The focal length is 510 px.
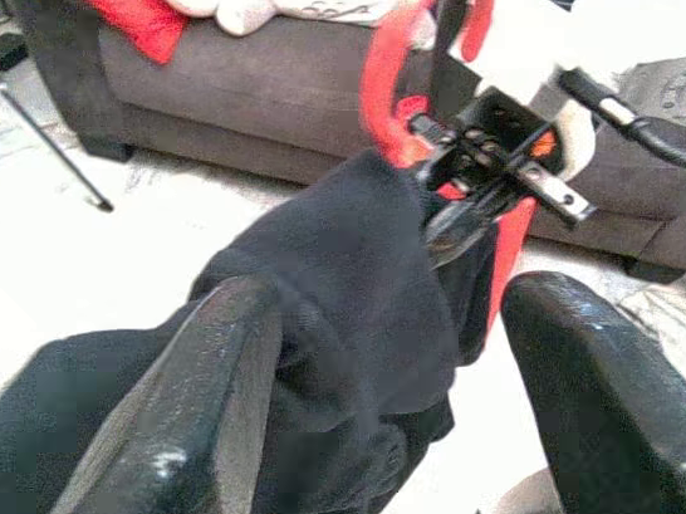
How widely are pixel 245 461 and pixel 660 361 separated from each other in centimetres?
5.8

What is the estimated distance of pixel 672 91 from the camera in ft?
0.778

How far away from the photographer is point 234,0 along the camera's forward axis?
3.430ft

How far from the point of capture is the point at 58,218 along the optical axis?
3.979 ft

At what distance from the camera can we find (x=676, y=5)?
0.224 m

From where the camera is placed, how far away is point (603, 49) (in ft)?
0.743

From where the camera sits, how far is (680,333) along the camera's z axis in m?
1.206

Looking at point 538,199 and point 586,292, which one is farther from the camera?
point 538,199

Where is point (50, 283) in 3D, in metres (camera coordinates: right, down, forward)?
(-0.618, 0.056, 1.089)

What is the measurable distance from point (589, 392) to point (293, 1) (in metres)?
1.183

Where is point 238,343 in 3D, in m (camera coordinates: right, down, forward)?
(-0.015, 0.012, 0.071)

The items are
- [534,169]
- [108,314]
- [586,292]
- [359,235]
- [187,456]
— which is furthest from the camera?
[108,314]

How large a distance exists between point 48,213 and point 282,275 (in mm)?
1274

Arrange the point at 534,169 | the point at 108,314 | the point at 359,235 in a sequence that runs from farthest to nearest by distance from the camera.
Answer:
the point at 108,314 → the point at 534,169 → the point at 359,235

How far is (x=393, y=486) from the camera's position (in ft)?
0.948

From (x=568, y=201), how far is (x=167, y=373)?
0.220m

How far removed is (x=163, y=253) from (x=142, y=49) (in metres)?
0.440

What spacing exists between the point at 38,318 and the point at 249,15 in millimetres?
751

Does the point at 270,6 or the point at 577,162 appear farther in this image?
the point at 270,6

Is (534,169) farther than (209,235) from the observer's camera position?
No

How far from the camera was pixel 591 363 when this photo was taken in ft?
0.221

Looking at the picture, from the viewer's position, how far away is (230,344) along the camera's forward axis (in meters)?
0.070

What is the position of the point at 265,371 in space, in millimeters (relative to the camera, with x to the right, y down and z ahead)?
(-13, 19, 85)
